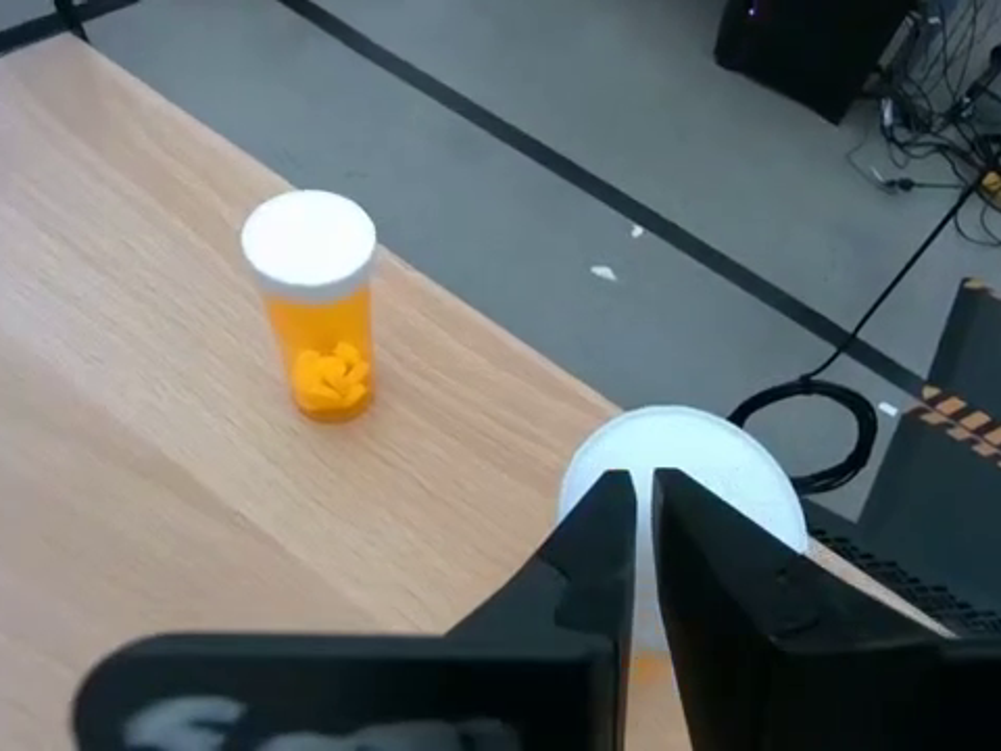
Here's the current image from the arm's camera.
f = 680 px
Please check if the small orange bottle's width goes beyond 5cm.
No.
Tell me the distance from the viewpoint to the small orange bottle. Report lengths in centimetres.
13.9cm.
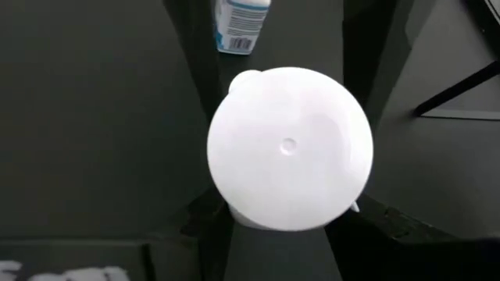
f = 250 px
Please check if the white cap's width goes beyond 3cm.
Yes.
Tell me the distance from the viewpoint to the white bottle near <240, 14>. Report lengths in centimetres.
19.8cm.
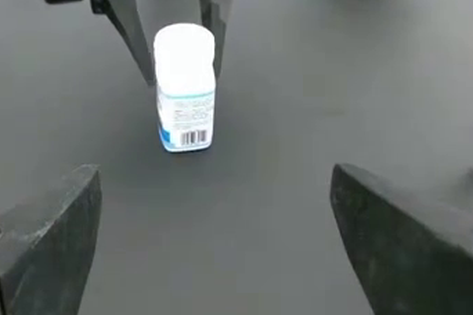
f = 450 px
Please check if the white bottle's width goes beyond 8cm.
No.
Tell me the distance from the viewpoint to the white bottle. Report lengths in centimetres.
29.0cm.
